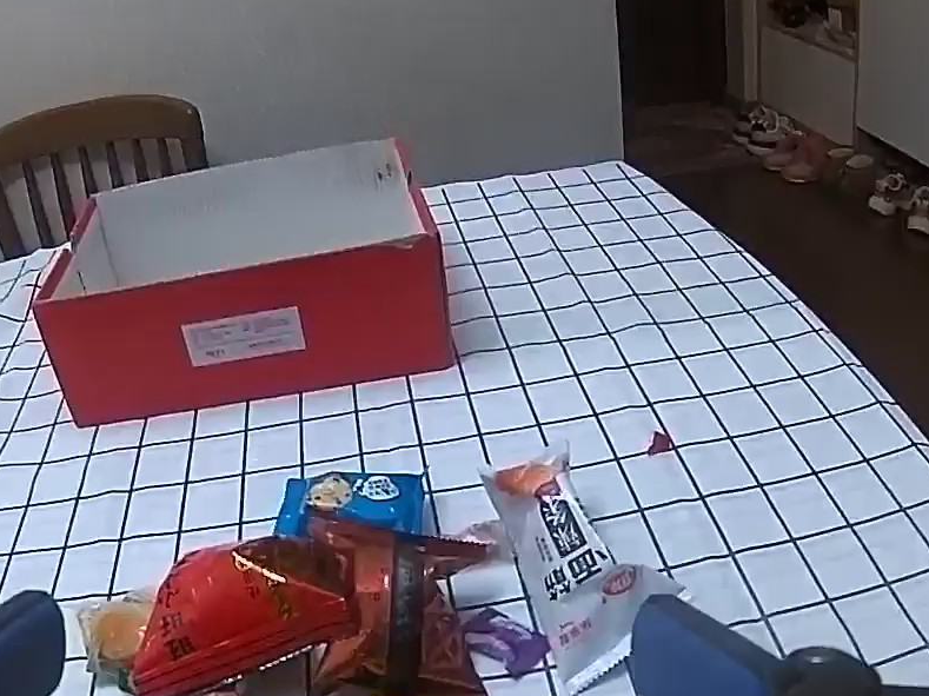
In a selfie-style mirrored version of this photo, is the red snack bag near (250, 605) on the right side? -> yes
From a fixed spot the same distance from both, which of the red cardboard box near (269, 277) or the red snack bag near (250, 605) would need less zoom to fill the frame? -> the red cardboard box
True or false: the red snack bag near (250, 605) is not smaller than the red cardboard box near (269, 277) in real life? -> false
